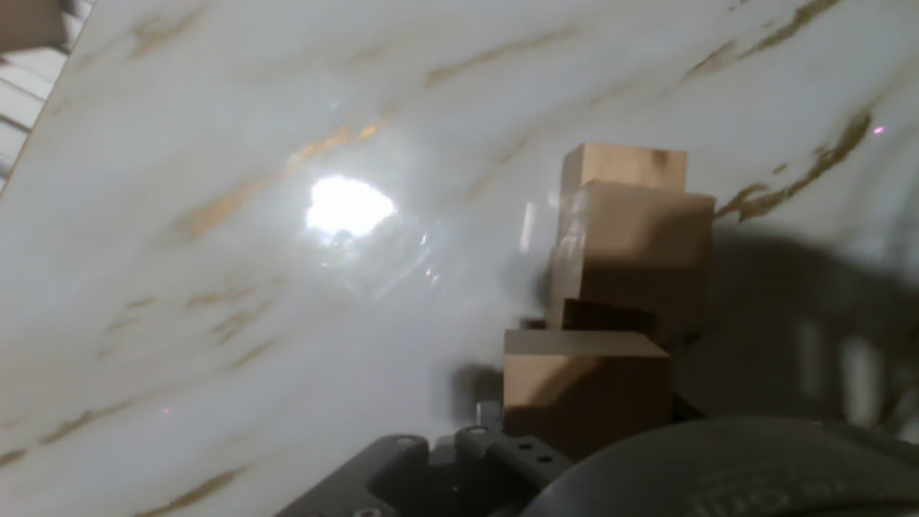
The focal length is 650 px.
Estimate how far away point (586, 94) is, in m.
0.347
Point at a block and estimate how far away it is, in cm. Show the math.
Pixel: (589, 379)
Edges: (504, 395), (671, 395)
Apparent size = 671 − 504 = 167 px
True size ≈ 4.4 cm
Depth = focal length × true size ÷ apparent size = 650 × 4.4 ÷ 167 = 17.1 cm
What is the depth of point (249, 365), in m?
0.344
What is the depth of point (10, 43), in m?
0.335
